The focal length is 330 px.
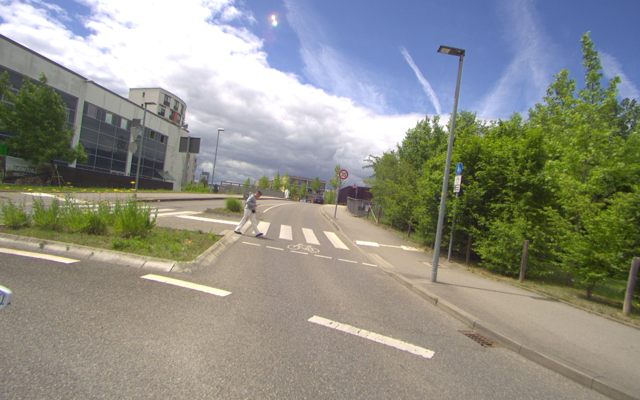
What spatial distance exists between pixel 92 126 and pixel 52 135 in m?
13.4

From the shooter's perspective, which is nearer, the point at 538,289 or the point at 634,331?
the point at 634,331

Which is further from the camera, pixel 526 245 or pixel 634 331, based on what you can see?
pixel 526 245

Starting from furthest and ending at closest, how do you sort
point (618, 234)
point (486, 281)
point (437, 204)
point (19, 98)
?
1. point (19, 98)
2. point (437, 204)
3. point (486, 281)
4. point (618, 234)

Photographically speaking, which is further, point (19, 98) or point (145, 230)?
point (19, 98)

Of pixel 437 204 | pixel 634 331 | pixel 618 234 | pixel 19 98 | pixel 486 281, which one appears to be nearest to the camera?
pixel 634 331

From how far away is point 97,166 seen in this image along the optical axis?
34695 mm

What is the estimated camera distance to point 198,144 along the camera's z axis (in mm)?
26806

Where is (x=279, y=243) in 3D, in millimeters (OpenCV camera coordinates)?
(-1336, 1057, 10403)

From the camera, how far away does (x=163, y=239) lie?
777 centimetres

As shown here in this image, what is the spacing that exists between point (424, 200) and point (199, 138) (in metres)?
20.3

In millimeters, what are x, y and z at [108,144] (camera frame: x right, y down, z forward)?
(-23172, -6708, 35840)

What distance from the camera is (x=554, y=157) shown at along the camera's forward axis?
10.1 meters

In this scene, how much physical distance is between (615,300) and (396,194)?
10.8 meters

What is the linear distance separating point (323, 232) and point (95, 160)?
30.9 m

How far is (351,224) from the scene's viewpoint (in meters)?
18.6

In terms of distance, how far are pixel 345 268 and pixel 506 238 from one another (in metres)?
4.81

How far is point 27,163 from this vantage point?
20.7 meters

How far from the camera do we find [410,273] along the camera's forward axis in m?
8.31

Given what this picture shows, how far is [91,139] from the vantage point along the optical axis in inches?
1319

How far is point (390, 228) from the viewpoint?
18.3 m

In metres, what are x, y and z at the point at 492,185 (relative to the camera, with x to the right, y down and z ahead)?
(5.26, -0.69, 10.13)

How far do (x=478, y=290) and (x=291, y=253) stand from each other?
4.69 metres
